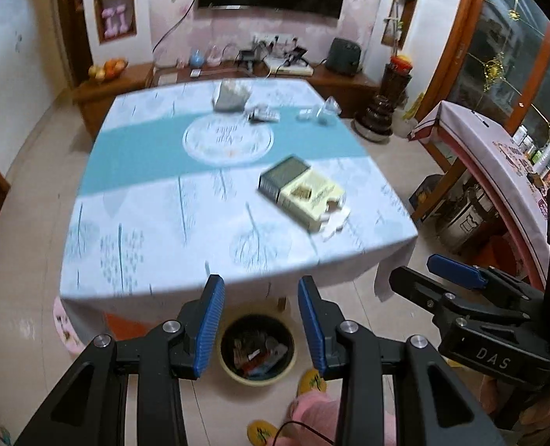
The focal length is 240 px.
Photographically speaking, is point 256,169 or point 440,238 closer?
point 256,169

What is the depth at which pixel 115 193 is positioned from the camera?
380 millimetres

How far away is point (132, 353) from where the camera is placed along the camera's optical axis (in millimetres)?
61

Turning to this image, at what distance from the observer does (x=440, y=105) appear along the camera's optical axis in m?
0.838

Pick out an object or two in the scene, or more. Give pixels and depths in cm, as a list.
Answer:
- bin (256, 349): 80.3 cm

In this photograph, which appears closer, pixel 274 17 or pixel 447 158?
pixel 274 17

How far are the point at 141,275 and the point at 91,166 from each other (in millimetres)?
307

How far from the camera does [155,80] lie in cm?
126.8

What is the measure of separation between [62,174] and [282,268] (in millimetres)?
1762

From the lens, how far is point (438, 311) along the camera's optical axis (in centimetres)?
11.2

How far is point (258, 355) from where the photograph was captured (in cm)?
78.3

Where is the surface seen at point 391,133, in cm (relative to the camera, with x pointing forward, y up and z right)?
(173.9, 74.3, 98.5)

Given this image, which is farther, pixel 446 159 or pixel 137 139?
pixel 446 159

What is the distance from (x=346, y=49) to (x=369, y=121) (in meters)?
0.629

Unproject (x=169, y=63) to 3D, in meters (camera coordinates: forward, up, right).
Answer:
(1.392, 1.207, -0.783)

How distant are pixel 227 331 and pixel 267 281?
17.15 inches

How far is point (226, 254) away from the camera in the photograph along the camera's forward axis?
353 mm

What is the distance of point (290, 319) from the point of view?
942 millimetres
